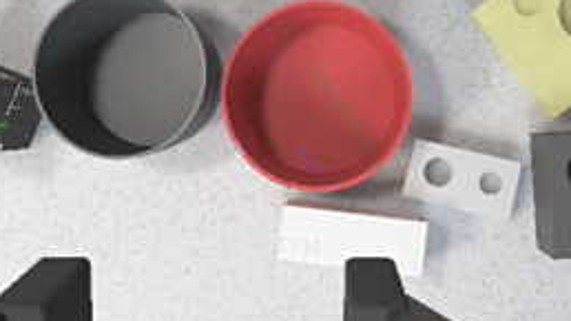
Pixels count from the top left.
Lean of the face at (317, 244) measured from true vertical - 90 deg
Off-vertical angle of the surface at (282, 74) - 90 deg
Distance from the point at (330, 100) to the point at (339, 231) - 0.09 metres
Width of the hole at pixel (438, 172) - 0.02 metres
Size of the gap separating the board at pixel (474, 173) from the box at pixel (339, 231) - 0.01 metres
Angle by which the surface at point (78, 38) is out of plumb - 4 deg
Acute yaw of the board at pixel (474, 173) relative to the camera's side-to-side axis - 13 deg
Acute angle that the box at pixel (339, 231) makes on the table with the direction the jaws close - 6 deg
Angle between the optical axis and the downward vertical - 7 deg
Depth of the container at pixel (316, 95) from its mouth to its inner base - 0.05 metres
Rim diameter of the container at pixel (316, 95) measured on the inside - 0.11 metres
